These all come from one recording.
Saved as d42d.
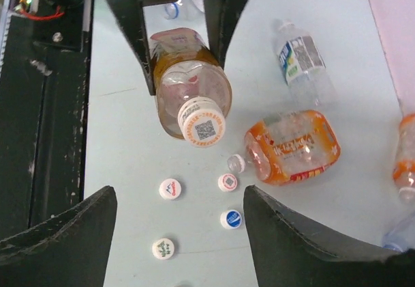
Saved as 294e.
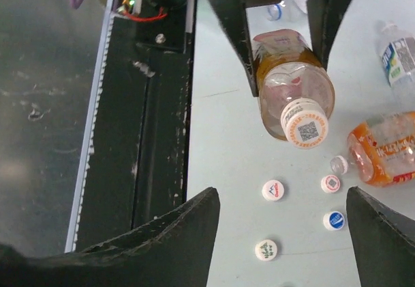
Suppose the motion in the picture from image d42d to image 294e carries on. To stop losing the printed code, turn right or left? right
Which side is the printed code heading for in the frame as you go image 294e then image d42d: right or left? left
